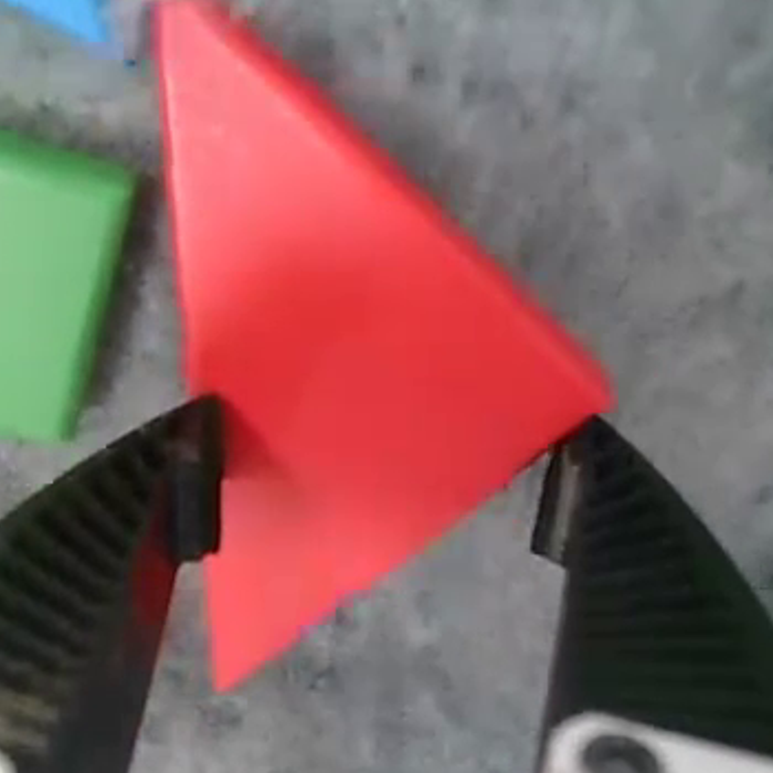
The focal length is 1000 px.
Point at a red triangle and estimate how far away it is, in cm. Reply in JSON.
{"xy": [389, 376], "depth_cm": 11.3}
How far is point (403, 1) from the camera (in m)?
0.107
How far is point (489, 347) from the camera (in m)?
0.109
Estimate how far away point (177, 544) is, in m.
0.111
